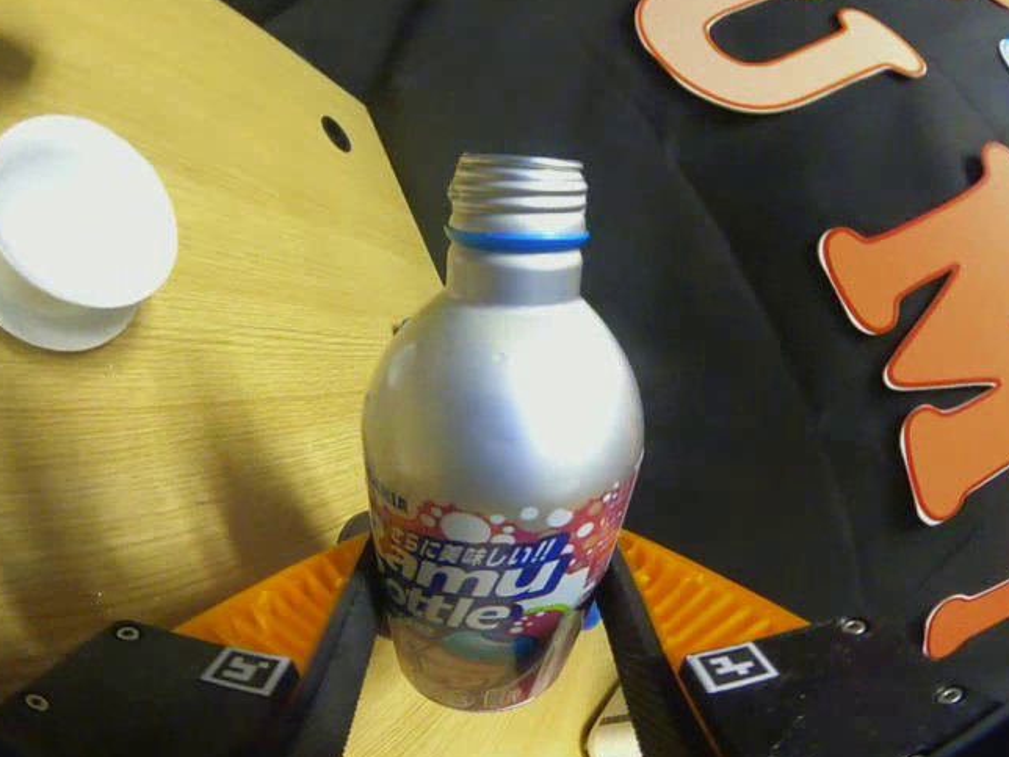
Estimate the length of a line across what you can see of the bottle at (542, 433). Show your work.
Real size ≈ 5.7 cm
Endpoints: (362, 433), (643, 433)
Size in pixels = 643 − 362 = 281 px
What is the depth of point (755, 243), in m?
0.411
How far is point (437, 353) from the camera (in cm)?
9.3
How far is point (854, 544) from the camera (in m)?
0.327
